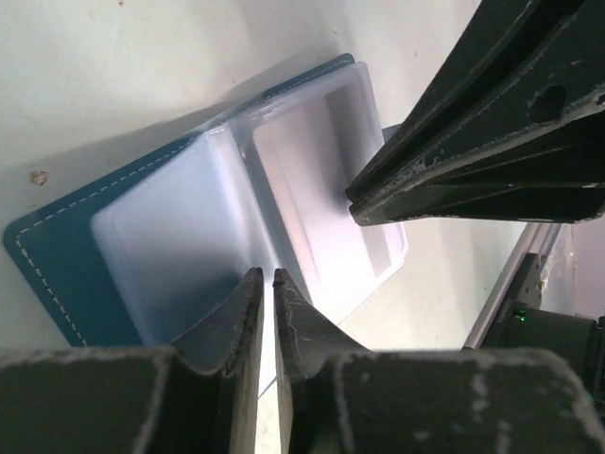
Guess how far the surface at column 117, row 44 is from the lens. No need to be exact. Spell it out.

Eleven centimetres

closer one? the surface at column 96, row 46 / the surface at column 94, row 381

The surface at column 94, row 381

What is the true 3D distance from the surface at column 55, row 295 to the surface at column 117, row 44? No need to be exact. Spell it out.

Seven centimetres

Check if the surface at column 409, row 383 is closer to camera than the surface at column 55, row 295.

Yes

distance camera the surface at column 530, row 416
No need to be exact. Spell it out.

Three centimetres

